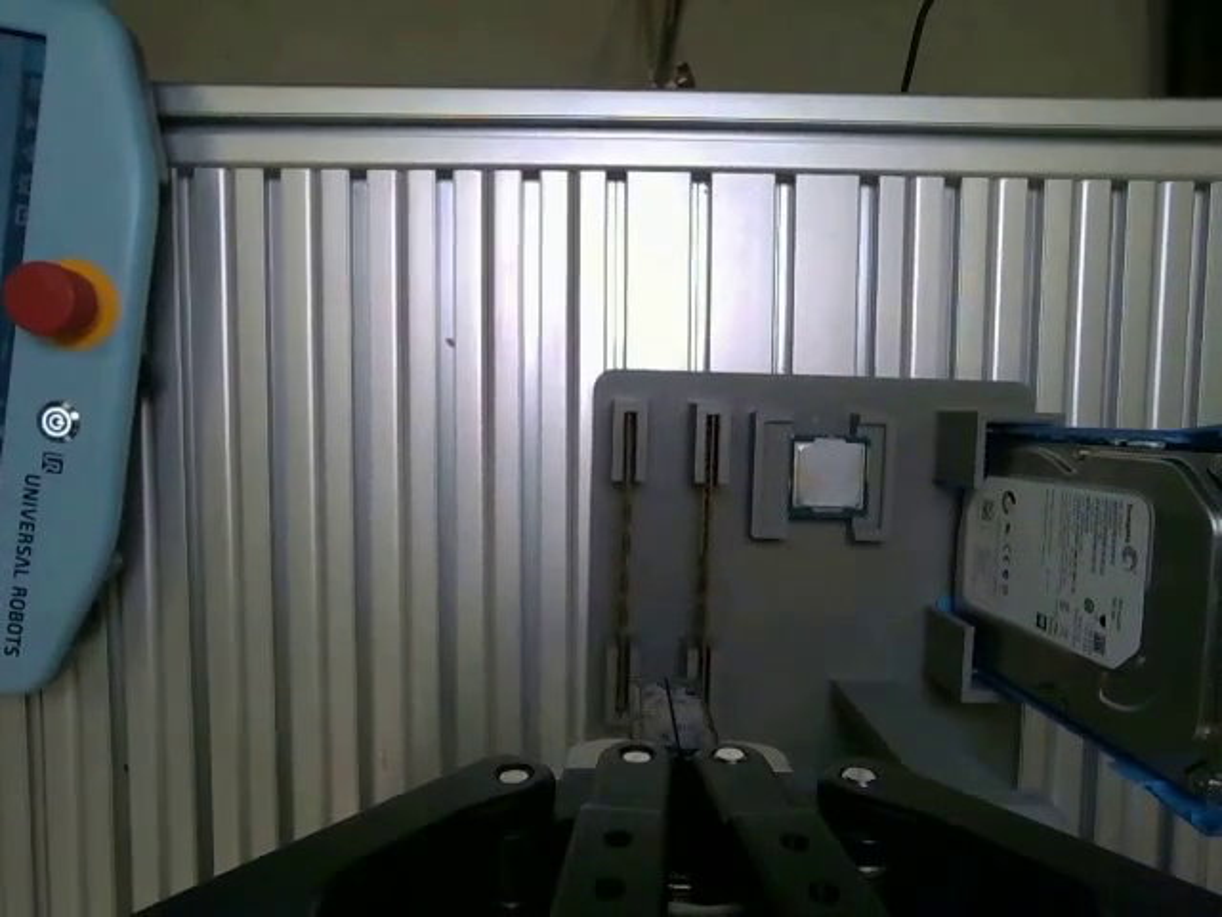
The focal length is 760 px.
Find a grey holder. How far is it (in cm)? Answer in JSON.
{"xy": [802, 652], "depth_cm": 35.5}
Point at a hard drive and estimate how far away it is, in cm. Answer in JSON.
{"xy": [1079, 575], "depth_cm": 26.4}
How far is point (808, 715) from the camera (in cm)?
35.6
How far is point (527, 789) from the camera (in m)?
0.103
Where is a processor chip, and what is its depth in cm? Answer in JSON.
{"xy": [825, 476], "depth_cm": 33.9}
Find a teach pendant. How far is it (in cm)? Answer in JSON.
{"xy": [58, 383], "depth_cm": 31.2}
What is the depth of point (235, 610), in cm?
35.9
